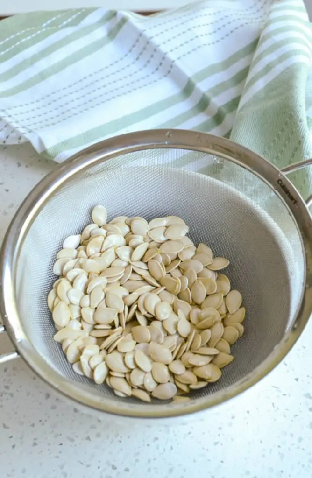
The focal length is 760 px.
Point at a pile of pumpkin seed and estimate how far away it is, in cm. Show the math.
Location: (143, 307)
Endpoints: (63, 242), (221, 372)
Apparent size = √((221 − 63)² + (372 − 242)²) = 205 px
Physical size ≈ 13.5 cm
Distance from the camera = focal length × physical size / apparent size = 760 × 13.5 / 205 = 50.0 cm
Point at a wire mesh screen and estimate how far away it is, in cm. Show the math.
Location: (209, 220)
Endpoints: (27, 239), (302, 251)
Apparent size = √((302 − 27)² + (251 − 239)²) = 275 px
Physical size ≈ 18.7 cm
Distance from the camera = focal length × physical size / apparent size = 760 × 18.7 / 275 = 51.7 cm
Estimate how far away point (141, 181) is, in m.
0.53
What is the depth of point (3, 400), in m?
0.49
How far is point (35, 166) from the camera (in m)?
0.60
